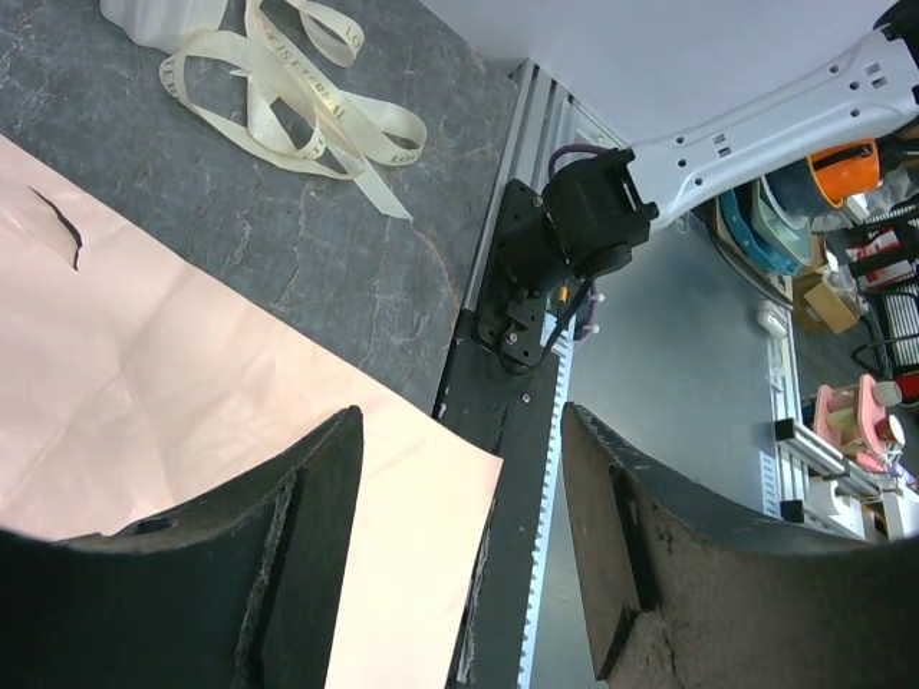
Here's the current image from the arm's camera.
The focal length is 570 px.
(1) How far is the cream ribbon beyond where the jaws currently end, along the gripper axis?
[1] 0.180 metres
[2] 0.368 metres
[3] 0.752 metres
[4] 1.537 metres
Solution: 2
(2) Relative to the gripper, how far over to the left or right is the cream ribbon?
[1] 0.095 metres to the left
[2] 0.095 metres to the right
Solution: 1
